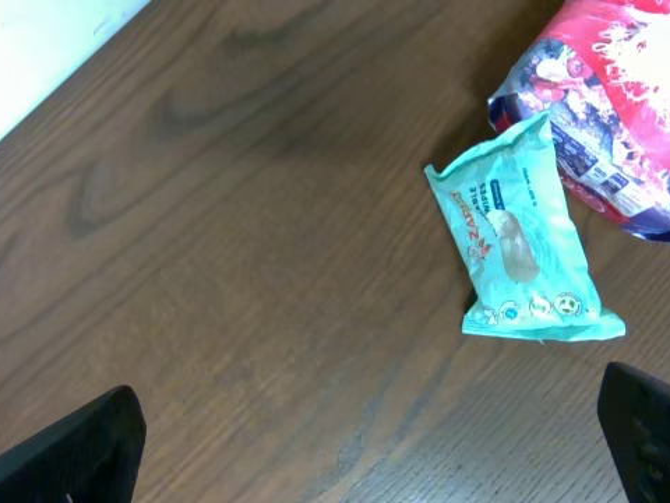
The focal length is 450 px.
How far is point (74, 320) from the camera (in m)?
0.31
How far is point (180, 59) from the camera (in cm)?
32.9
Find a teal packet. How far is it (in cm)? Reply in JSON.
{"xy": [496, 189], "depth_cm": 25.2}
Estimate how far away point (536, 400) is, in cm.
27.1
